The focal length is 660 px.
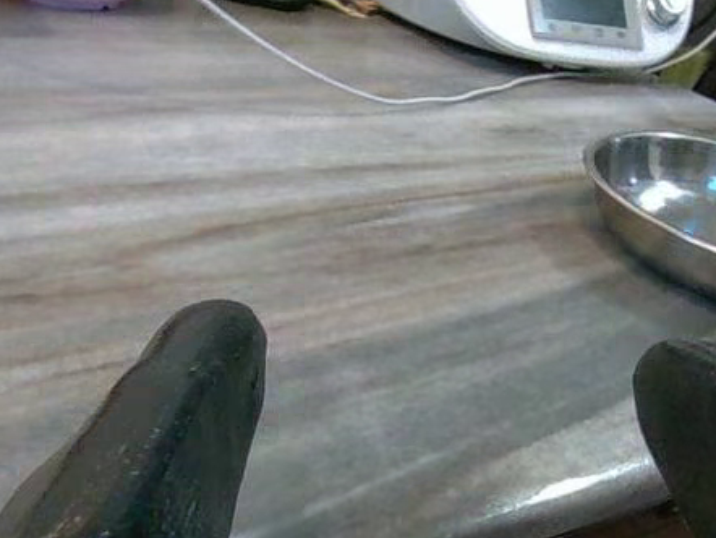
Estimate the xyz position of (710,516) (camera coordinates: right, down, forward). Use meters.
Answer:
(0.045, 0.032, 0.080)

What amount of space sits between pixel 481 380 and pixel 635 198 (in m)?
0.185

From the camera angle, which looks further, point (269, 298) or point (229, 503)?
point (269, 298)

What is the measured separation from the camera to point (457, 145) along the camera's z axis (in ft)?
1.253

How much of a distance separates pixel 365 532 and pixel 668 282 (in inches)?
7.25

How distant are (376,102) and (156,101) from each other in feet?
0.438

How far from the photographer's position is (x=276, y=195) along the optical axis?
29.4 cm

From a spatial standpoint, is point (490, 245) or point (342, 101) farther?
point (342, 101)

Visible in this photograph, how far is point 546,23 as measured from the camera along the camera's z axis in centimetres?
55.8

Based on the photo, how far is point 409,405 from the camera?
0.610 ft

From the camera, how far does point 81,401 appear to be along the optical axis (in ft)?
0.574

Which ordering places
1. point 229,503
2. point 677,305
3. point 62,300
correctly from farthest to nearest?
point 677,305 → point 62,300 → point 229,503

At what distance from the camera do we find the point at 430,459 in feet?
0.556

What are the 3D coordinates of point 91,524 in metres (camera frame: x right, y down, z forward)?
(-0.022, 0.021, 0.056)

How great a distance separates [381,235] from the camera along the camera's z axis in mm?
272

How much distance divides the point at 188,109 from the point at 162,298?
18.7cm

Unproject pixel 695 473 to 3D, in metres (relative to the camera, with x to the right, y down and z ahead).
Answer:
(0.045, 0.028, 0.084)

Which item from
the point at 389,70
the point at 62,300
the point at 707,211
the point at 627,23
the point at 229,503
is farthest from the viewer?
the point at 627,23

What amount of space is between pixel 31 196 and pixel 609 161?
263mm

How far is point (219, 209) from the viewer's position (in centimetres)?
27.6

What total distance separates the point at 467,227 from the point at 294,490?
163mm

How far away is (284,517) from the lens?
0.150 m

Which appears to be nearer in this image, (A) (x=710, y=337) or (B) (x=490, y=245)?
(A) (x=710, y=337)
